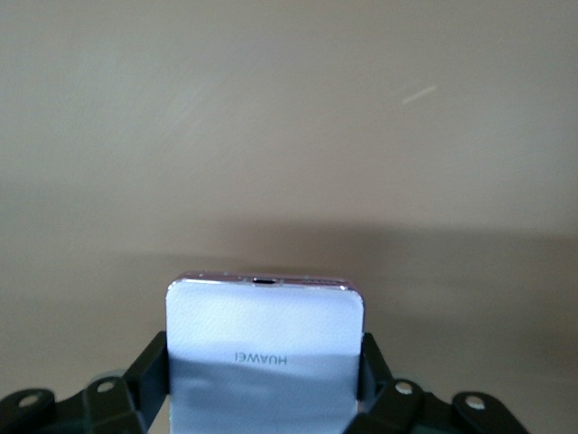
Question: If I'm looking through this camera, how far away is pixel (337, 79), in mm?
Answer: 197 mm

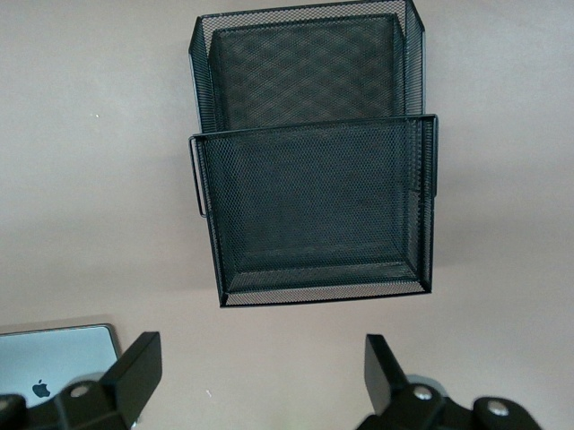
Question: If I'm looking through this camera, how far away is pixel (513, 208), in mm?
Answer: 522 mm

